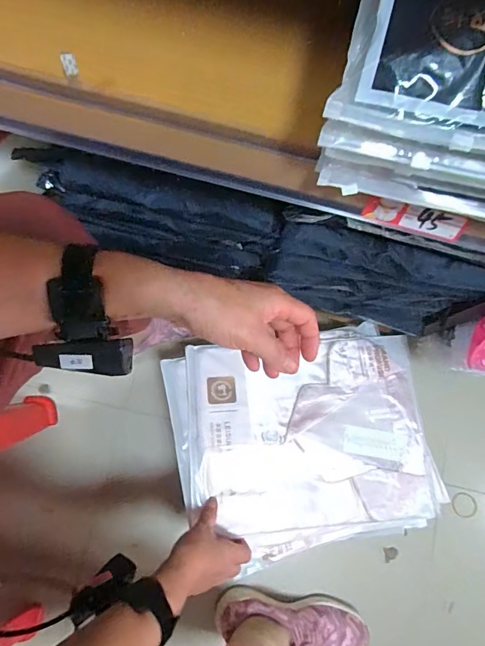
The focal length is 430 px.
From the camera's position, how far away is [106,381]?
80.1cm

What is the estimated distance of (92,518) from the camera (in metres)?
0.76

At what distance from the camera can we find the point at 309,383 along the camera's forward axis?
2.124 ft

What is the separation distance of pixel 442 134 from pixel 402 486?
0.52 meters

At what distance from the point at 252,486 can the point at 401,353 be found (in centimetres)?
31.5

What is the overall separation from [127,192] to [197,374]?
0.28m

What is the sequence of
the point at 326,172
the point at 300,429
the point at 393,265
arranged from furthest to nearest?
the point at 300,429, the point at 393,265, the point at 326,172

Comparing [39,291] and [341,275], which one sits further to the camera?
[341,275]

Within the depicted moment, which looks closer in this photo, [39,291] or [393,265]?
[39,291]

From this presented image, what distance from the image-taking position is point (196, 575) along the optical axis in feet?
1.55

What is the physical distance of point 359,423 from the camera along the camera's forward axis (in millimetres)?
640

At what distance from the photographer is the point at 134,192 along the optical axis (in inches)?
19.21

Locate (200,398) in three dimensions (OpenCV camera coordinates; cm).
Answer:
(-6.1, 11.0, 62.6)

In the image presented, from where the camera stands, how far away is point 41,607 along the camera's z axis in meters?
0.69

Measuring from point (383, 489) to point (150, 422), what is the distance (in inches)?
16.53

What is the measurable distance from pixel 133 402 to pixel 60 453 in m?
0.16

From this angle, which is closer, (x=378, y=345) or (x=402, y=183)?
(x=402, y=183)

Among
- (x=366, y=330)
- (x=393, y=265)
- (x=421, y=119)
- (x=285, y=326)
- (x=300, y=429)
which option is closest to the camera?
(x=421, y=119)

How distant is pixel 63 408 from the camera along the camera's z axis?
792 mm

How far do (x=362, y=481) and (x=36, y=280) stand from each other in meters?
0.52

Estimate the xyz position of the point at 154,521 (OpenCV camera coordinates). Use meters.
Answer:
(-0.155, 0.349, 0.754)

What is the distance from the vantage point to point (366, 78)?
0.825ft

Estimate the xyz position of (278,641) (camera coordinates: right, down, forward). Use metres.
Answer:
(0.054, 0.471, 0.636)
